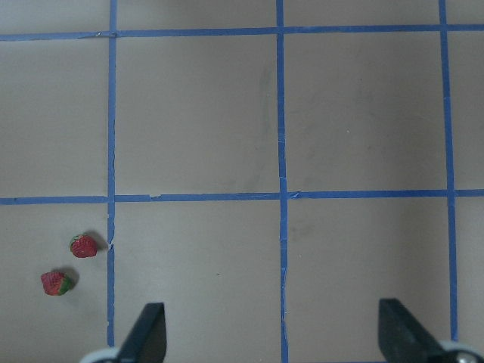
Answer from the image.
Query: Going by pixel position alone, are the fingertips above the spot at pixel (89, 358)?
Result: yes
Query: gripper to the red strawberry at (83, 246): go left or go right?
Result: left
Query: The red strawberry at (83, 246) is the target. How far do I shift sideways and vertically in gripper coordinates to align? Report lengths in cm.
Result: 22.7 left, 5.8 down
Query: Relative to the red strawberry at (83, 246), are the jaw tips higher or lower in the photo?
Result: lower
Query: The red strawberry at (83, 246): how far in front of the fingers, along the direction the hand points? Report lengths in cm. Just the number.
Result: 29.9
